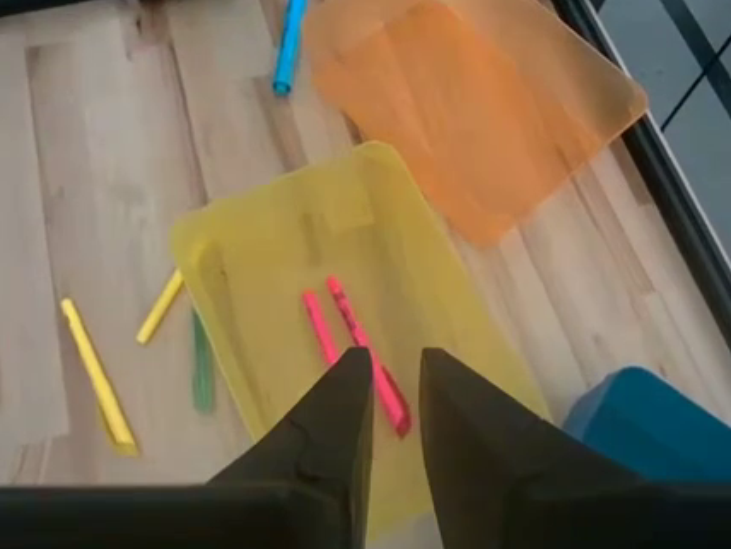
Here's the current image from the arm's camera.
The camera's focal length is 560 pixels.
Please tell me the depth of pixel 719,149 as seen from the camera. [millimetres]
1585
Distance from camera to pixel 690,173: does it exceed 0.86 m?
Yes.
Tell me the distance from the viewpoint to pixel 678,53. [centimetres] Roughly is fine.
168
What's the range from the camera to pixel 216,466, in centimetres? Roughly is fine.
41
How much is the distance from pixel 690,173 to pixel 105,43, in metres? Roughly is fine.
1.54
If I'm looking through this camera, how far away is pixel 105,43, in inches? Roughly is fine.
21
